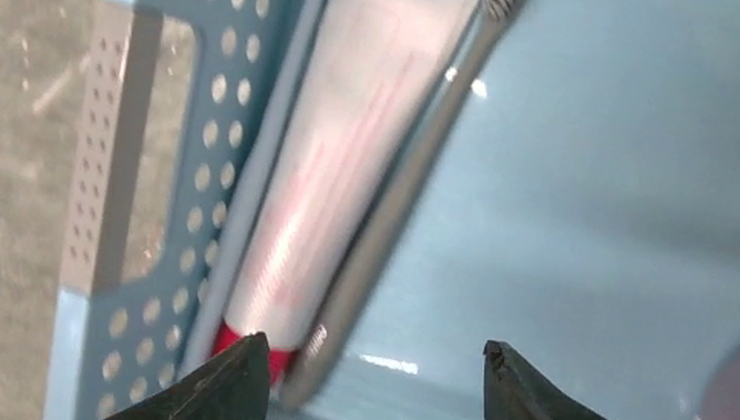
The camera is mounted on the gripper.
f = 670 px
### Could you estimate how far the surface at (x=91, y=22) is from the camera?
The scene depth at the surface at (x=91, y=22) is 273 millimetres.

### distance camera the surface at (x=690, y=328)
From where the picture was taken, the surface at (x=690, y=328) is about 222 millimetres away.

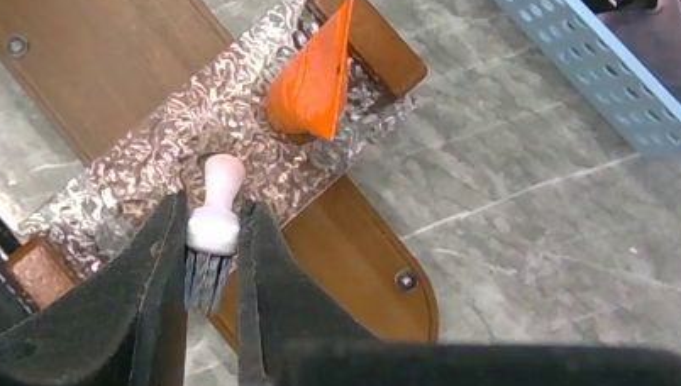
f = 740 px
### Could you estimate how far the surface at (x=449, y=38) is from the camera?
The scene depth at the surface at (x=449, y=38) is 416 millimetres.

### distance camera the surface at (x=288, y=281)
From where the picture was taken, the surface at (x=288, y=281) is about 98 millimetres away.

